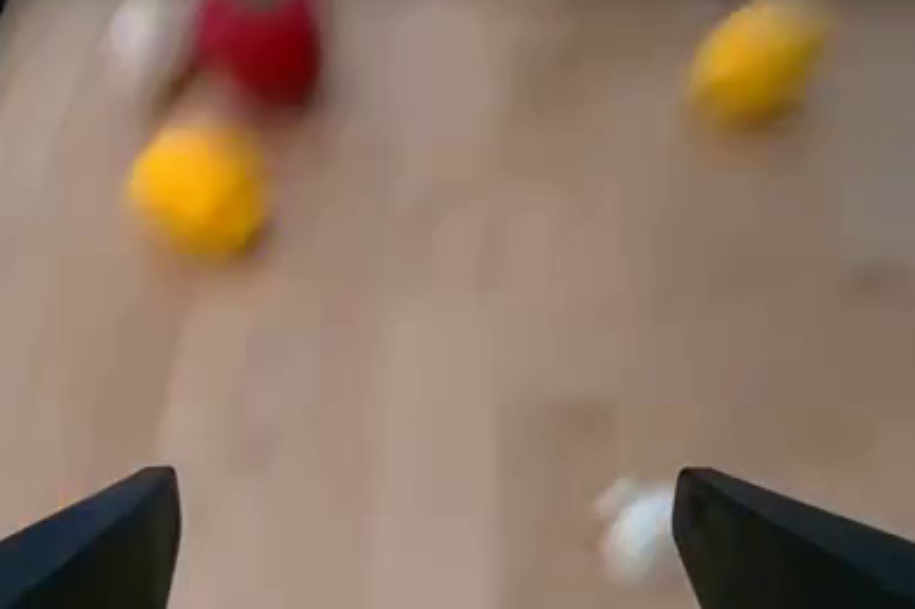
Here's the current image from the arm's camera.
- If this photo were cropped to just its left half, would most of the yellow lemon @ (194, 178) survive the crop?
- Yes.
- If you covered the half of the photo that doesn't show the yellow lemon, which half would stay visible, left or right?
- Left.
- If the camera panned left, would the toy tomato @ (255, 40)'s distance from the centre of the view grow?
- No.
- Suppose the photo is turned upside down. Does the toy tomato @ (255, 40) end up nearer the top than the yellow lemon?
- No.
